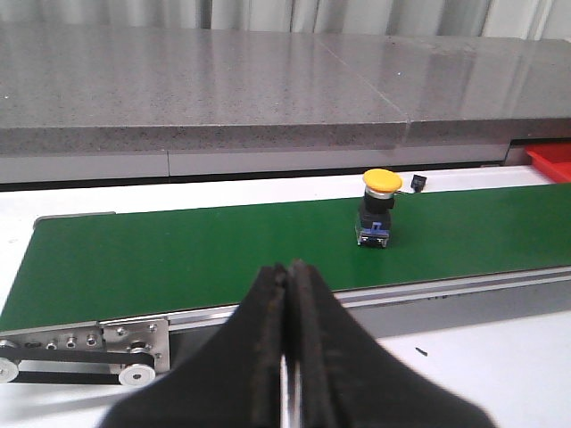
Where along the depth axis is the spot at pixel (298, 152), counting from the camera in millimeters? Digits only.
693
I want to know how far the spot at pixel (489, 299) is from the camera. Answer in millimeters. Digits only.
499
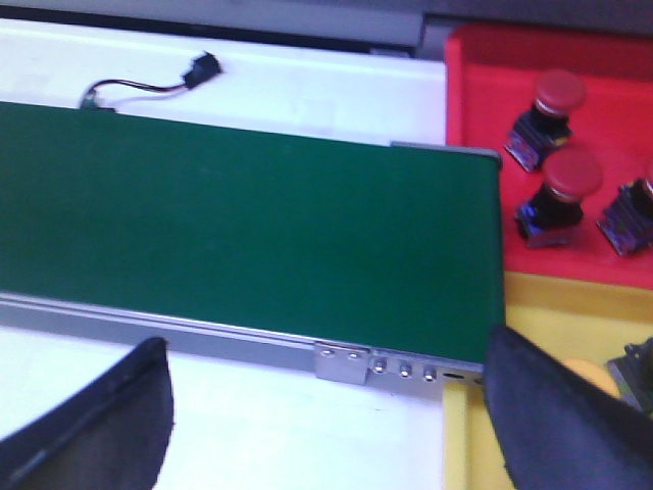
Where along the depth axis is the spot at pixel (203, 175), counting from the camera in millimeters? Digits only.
348
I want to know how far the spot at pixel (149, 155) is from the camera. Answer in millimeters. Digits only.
356
